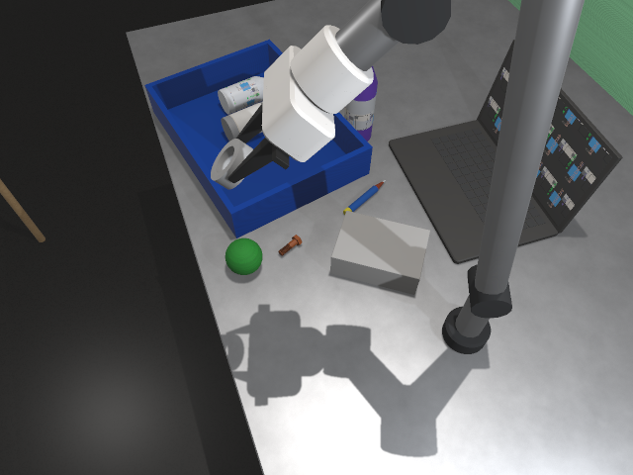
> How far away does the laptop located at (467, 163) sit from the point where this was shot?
103.6 cm
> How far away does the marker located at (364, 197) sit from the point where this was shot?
98.5 cm
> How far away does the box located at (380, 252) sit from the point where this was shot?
86.4 cm
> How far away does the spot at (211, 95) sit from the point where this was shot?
116.5 cm
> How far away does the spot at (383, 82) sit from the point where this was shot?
119.7 cm
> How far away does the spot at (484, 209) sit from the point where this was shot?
97.2 cm
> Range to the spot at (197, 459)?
159.2 cm
